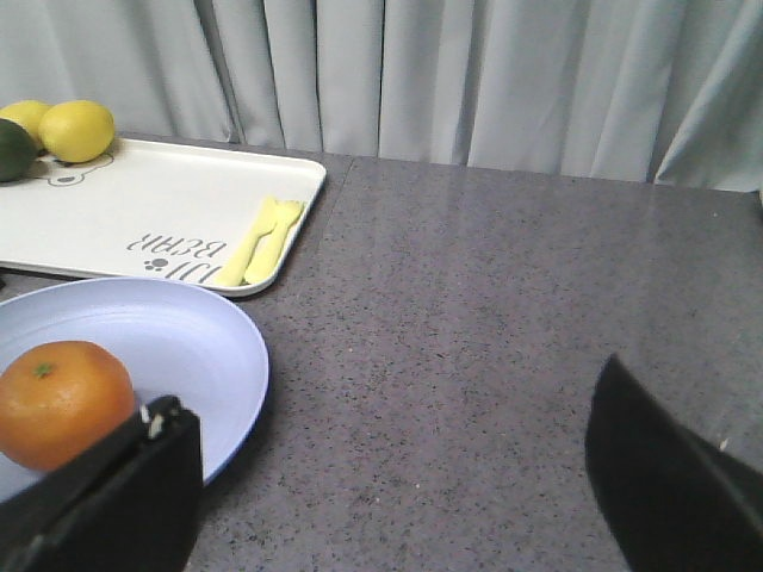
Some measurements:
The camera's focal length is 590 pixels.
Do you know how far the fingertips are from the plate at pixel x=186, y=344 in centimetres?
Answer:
34.2 cm
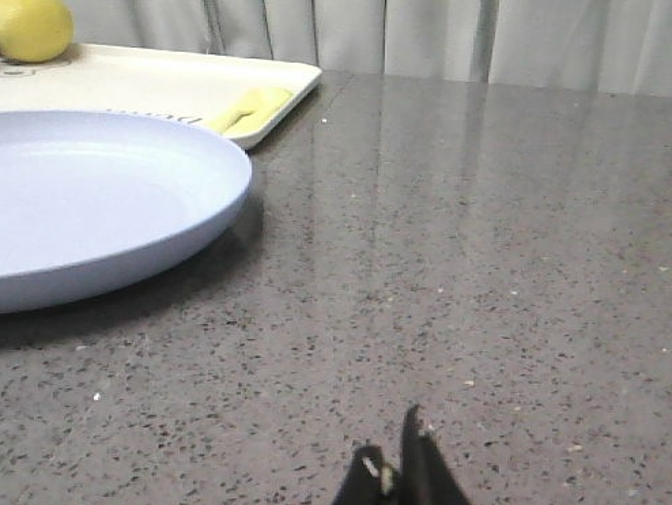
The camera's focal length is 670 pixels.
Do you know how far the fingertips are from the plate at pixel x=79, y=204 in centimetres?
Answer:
31.4 cm
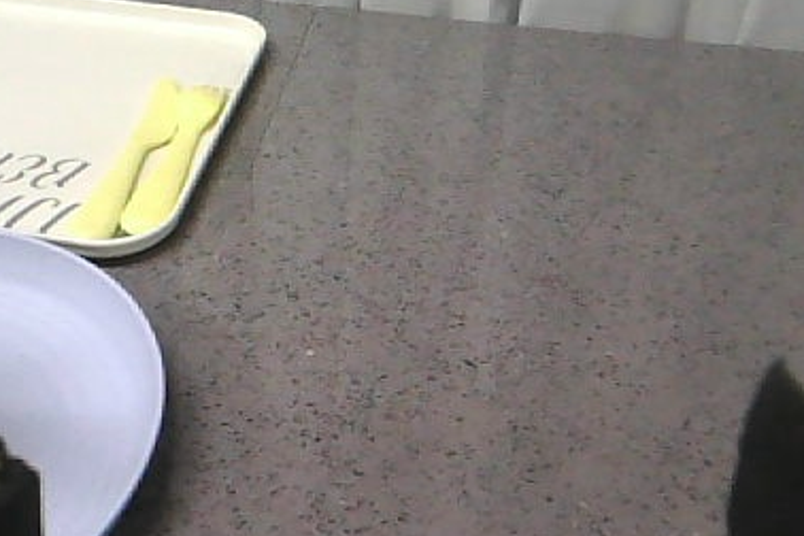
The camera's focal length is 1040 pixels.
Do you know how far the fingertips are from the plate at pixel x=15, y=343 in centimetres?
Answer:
34.2 cm
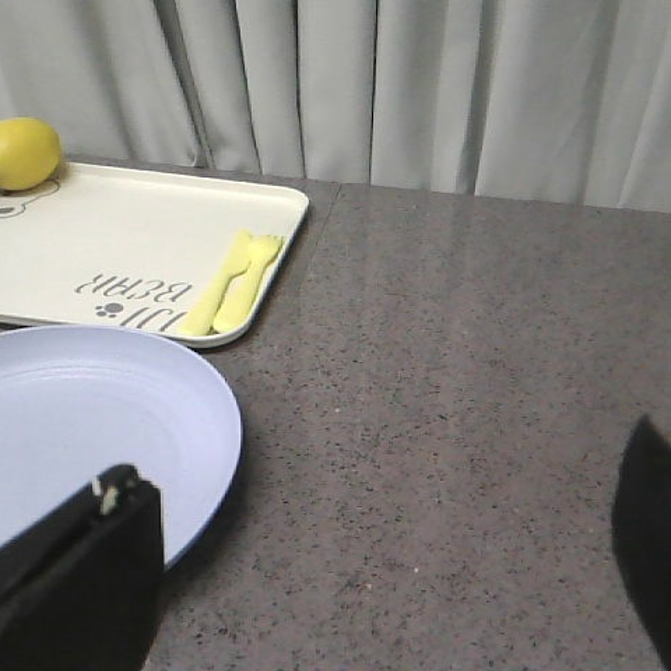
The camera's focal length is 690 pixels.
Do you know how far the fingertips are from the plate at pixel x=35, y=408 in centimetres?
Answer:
36.8 cm
